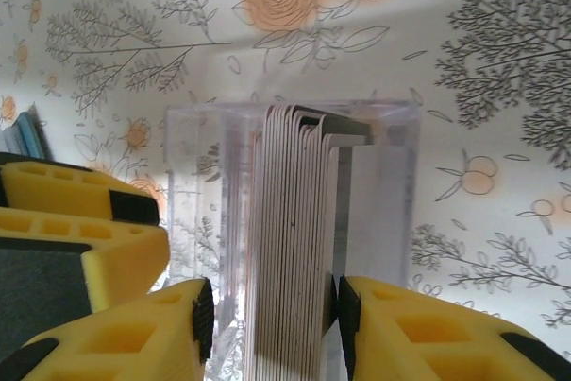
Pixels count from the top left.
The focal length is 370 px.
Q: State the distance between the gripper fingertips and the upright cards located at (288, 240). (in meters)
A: 0.015
